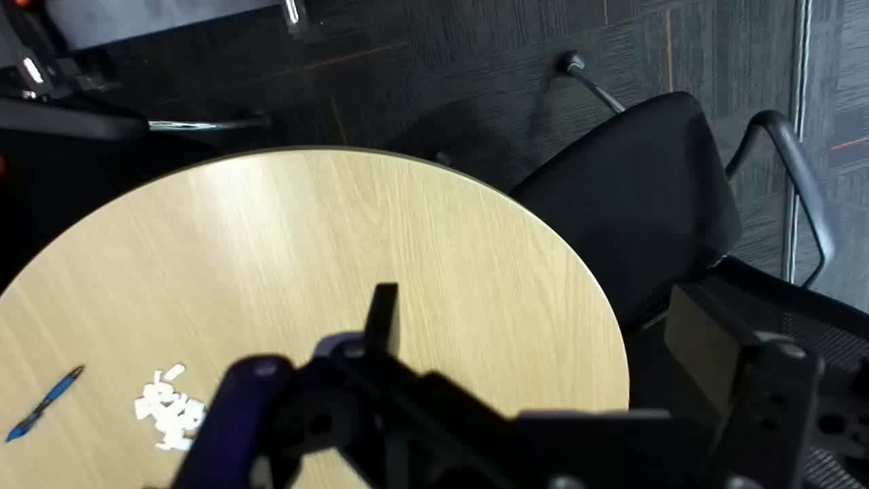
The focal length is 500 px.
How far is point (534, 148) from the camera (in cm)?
167.2
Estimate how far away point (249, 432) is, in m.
0.088
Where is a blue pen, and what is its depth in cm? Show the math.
Pixel: (58, 389)
Edge pixels: (9, 441), (83, 365)
Size in pixels = √((83 - 9)² + (441 - 365)²) = 106 px
Physical size ≈ 13.5 cm
Depth = focal length × physical size / size in pixels = 500 × 13.5 / 106 = 63.7 cm
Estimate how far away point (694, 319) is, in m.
0.143
